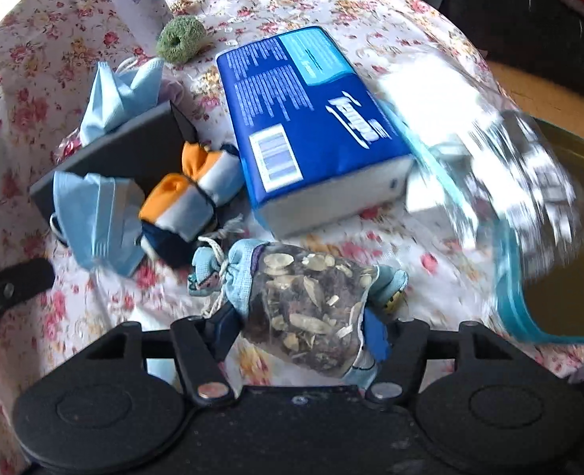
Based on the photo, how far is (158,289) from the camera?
0.210 m

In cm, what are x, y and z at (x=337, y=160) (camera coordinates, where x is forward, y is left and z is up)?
(15.8, -2.5, 4.2)

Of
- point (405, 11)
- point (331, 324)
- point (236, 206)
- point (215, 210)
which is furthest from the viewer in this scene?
point (405, 11)

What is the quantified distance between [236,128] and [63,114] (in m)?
0.300

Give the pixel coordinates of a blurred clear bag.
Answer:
[504,194]

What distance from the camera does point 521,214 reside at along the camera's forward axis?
0.337ft

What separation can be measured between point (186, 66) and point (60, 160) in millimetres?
189

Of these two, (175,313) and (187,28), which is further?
(187,28)

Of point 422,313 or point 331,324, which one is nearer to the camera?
point 331,324

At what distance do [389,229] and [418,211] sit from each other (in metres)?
0.036

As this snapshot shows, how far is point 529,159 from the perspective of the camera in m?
0.101

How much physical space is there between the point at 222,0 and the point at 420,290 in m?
0.474

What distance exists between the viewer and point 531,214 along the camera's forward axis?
0.098m

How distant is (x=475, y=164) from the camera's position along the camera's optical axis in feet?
0.406

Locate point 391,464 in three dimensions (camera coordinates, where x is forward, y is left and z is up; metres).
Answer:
(0.036, -0.016, -0.038)

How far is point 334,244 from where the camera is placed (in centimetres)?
20.3

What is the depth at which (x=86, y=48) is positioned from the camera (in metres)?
0.286

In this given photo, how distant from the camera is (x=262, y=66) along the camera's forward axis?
0.638 ft
